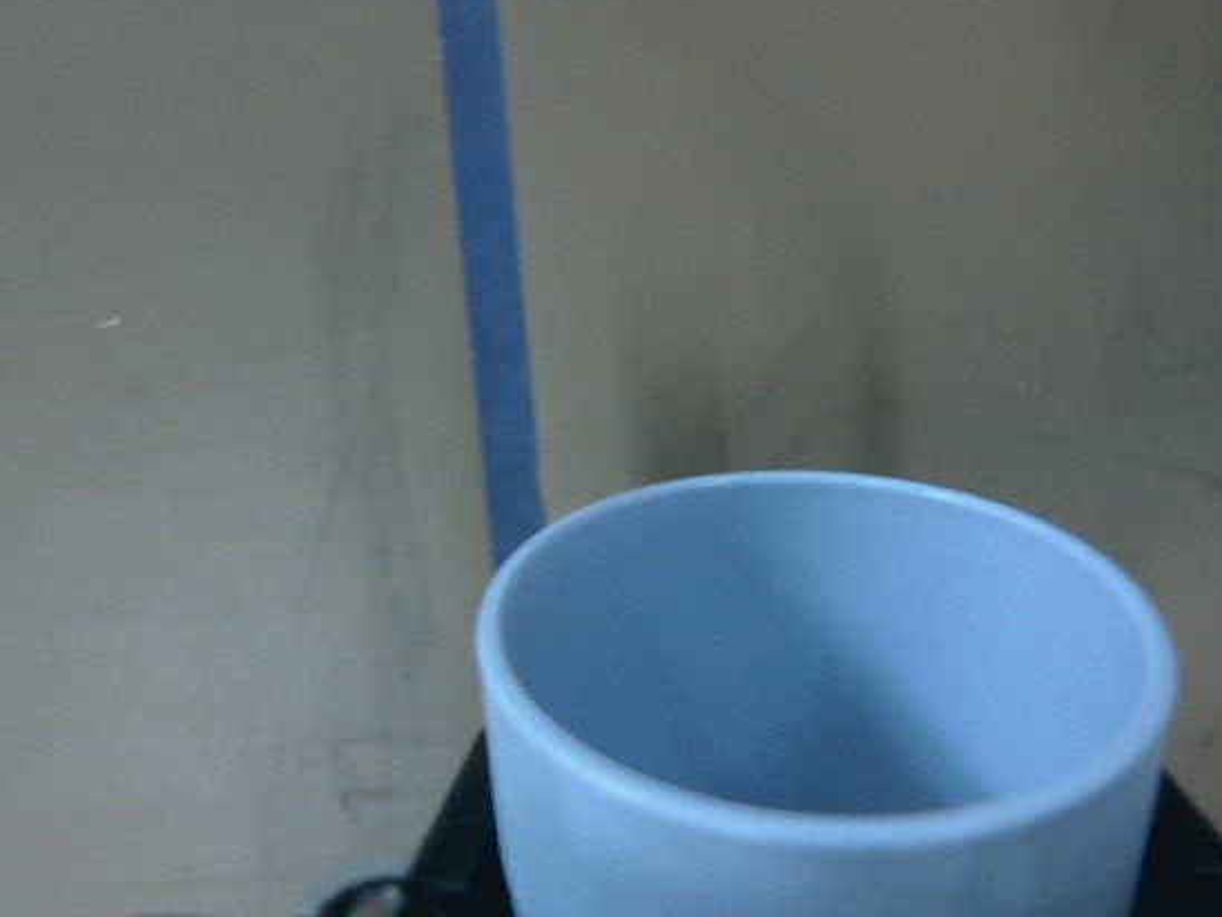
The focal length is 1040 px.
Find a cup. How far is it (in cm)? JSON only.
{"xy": [786, 692], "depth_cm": 15.9}
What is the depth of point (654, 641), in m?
0.153
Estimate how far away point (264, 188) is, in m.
0.176
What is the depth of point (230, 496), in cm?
18.2
